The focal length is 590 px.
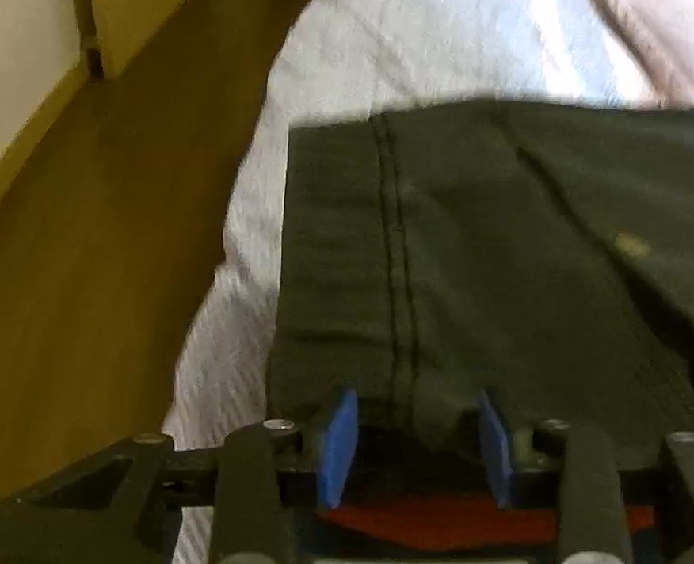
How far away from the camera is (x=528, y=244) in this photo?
218mm

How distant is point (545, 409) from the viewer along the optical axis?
17.3cm

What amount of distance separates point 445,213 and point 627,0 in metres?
0.631

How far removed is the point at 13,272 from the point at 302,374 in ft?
4.051

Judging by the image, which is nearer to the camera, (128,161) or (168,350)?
(168,350)

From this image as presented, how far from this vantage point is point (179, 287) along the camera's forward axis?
1.159m

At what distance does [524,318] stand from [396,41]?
447 mm

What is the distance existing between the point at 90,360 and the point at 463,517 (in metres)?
1.000

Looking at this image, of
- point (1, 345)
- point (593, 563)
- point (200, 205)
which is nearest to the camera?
point (593, 563)

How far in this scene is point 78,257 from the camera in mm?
1201

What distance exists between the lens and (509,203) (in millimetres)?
233

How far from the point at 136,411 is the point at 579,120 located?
3.065 ft

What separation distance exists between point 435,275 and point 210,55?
166.6 centimetres

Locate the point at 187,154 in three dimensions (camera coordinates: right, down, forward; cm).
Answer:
(-39.4, -30.6, 139.3)

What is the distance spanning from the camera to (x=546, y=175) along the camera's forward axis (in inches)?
9.51

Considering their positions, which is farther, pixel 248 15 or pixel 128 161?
pixel 248 15

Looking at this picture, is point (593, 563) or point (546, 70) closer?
point (593, 563)

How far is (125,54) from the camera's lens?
1.610 metres

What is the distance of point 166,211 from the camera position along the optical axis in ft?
4.184

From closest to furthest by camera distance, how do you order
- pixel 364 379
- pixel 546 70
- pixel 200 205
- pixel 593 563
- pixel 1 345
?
pixel 593 563, pixel 364 379, pixel 546 70, pixel 1 345, pixel 200 205

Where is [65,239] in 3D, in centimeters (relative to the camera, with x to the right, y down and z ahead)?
(-63.7, -8.8, 122.9)

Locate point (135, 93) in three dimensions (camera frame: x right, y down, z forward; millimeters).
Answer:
(-608, -522, 1549)

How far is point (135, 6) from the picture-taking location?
1.573 metres
